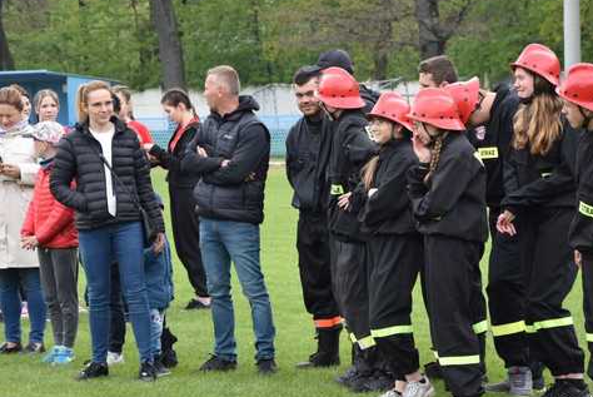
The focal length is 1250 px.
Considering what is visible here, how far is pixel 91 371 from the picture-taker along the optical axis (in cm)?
901

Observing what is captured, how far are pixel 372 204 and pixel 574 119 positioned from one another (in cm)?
139

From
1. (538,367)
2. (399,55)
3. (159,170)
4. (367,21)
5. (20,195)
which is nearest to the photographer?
(538,367)

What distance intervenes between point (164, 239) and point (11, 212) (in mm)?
1593

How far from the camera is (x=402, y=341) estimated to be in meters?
7.78

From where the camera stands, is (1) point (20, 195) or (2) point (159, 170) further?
(2) point (159, 170)

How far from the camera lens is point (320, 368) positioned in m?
9.35

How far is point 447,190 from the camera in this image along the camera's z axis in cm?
726

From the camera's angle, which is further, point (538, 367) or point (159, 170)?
point (159, 170)

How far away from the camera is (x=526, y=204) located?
762cm

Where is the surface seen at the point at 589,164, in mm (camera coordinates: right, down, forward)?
(1652, -190, 7028)

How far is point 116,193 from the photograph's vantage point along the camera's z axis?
8767 millimetres

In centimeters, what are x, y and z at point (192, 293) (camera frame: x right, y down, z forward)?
(-113, 103, 1358)

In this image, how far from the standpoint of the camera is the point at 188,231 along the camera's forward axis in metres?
12.6

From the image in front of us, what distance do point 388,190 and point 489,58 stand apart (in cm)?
4133

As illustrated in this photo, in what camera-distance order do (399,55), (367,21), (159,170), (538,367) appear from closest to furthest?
(538,367) < (159,170) < (367,21) < (399,55)

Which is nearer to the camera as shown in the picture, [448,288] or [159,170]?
[448,288]

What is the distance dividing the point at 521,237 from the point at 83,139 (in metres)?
3.19

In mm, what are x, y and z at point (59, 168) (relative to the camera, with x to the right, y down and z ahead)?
(-1676, -212, 8893)

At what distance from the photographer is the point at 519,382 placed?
8090 millimetres

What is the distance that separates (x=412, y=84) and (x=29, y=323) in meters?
35.9

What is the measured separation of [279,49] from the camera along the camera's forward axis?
53.0 m

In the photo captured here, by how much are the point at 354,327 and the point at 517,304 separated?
46.0 inches
